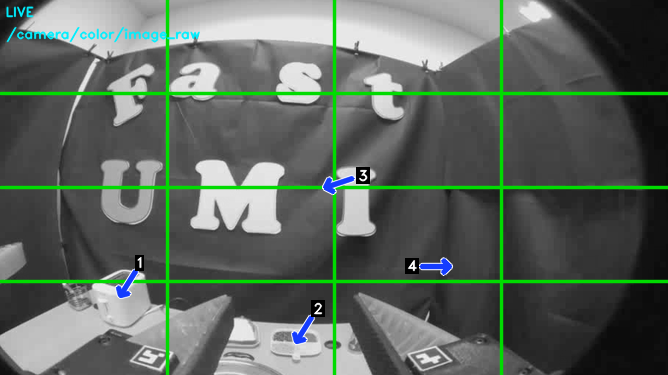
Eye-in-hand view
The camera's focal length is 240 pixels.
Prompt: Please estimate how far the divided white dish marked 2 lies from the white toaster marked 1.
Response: Around 574 mm

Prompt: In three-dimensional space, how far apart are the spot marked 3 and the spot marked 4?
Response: Around 663 mm

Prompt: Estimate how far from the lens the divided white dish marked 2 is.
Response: Around 579 mm

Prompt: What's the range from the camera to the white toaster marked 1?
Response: Around 410 mm

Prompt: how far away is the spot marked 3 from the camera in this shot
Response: Around 924 mm

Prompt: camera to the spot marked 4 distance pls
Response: Around 899 mm

